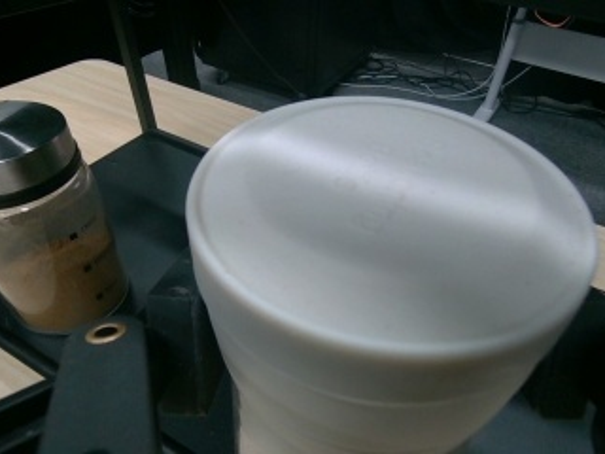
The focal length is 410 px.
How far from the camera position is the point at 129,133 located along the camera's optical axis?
15.45 inches

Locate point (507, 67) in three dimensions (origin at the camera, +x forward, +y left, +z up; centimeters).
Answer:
(178.7, -91.7, 71.4)

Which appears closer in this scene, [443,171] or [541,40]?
[443,171]

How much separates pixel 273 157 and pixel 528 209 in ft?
0.14

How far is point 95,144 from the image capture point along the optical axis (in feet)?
1.23

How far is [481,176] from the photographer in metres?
0.07

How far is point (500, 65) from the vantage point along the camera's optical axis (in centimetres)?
179.0

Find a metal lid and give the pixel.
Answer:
(6,148)

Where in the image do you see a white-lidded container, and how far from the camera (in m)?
[394, 246], 0.058 m

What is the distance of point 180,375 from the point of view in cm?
7.4

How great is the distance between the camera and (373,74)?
7.491ft

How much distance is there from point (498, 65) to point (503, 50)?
7.6 cm

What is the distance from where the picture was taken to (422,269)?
0.06 m

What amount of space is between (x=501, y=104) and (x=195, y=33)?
5.076ft

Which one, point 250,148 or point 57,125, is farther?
point 57,125

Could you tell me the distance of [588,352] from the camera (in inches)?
2.74

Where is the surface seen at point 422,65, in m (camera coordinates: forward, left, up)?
(2.308, -0.686, 0.922)

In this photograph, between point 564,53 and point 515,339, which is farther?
point 564,53
